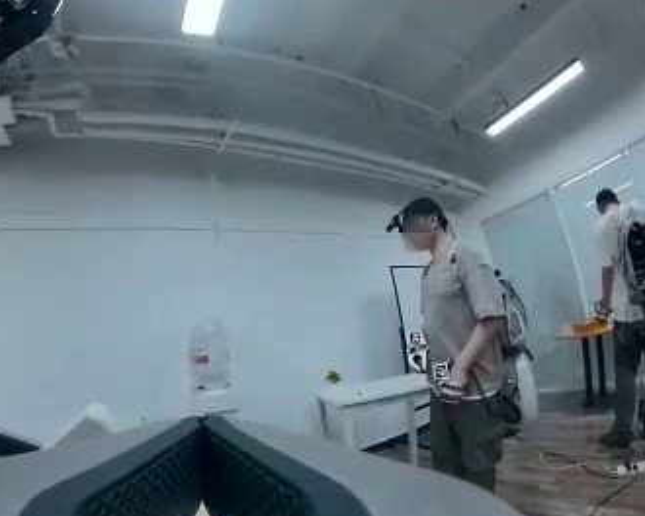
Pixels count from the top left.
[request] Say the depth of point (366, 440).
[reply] 2.62m.
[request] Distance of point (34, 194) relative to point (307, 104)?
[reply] 2.91m.
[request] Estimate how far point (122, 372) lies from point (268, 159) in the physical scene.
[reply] 2.42m.
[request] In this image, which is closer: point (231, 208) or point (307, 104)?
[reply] Point (231, 208).
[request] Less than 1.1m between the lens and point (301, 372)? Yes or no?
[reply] No.
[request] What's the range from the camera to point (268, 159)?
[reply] 2.96m.
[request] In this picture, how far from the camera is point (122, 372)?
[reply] 1.62m.
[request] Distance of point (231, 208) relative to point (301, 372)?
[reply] 1.56m.
